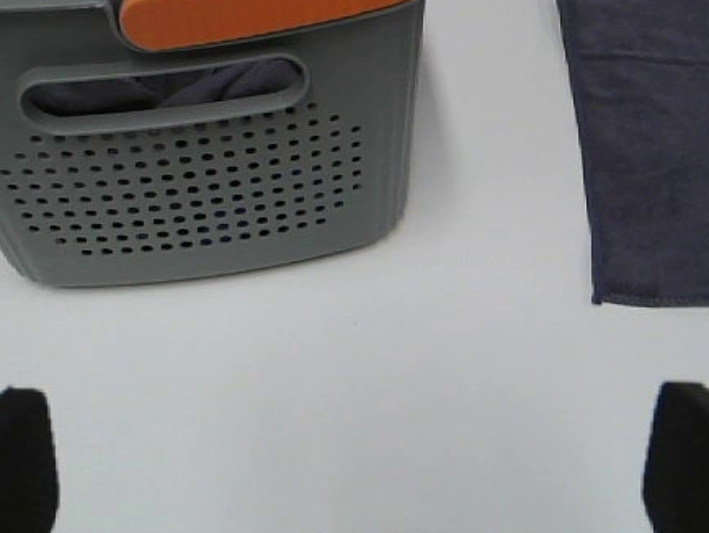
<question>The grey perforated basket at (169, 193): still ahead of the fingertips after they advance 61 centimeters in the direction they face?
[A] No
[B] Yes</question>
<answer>A</answer>
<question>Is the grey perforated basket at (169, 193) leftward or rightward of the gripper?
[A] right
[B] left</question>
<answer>B</answer>
